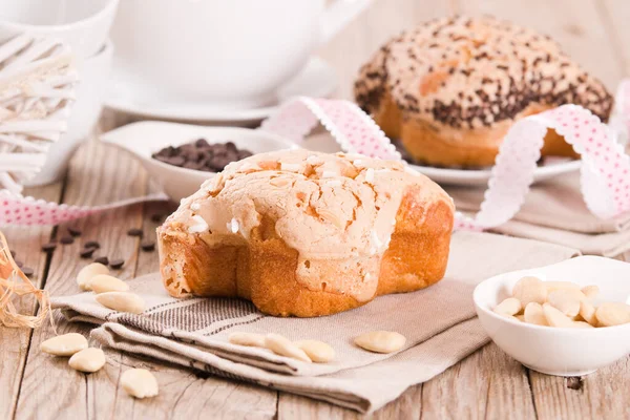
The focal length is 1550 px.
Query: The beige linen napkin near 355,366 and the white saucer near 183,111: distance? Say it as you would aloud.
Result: thirty-four centimetres
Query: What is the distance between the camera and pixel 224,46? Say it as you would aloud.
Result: ninety-seven centimetres
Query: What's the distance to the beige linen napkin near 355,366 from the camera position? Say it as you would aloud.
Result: sixty-seven centimetres
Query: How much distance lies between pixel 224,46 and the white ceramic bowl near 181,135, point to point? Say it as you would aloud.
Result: ten centimetres
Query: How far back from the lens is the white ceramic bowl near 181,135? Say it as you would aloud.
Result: ninety centimetres
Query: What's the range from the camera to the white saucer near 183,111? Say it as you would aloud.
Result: ninety-seven centimetres
